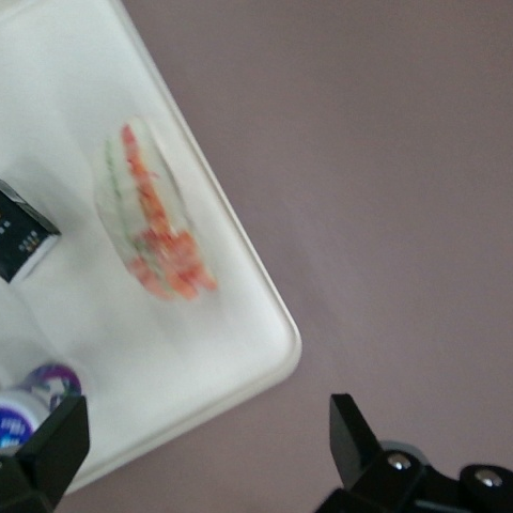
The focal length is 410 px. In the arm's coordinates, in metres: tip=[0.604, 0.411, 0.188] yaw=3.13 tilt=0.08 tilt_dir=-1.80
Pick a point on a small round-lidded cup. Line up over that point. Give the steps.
Small round-lidded cup: pixel (16, 417)
Where the gripper would land: (224, 308)
Error right in the image ≈ -0.135 m
Error up in the image ≈ -0.055 m
Image right, in the arm's axes = (cos(yaw), sin(yaw)) = (cos(3.13), sin(3.13)) = (-1.000, 0.012)
Image up, in the arm's axes = (-sin(yaw), cos(yaw)) = (-0.012, -1.000)
Move = error right × image right + error up × image up = -0.135 × (-1.000, 0.012) + (-0.055) × (-0.012, -1.000) = (0.136, 0.053) m
New position = tip + move = (0.604, 0.411) + (0.136, 0.053) = (0.740, 0.464) m
Length of the move = √(0.136² + 0.053²) = 0.146 m
Already lined up (within 0.02 m)? 0.146 ≥ 0.02, so no
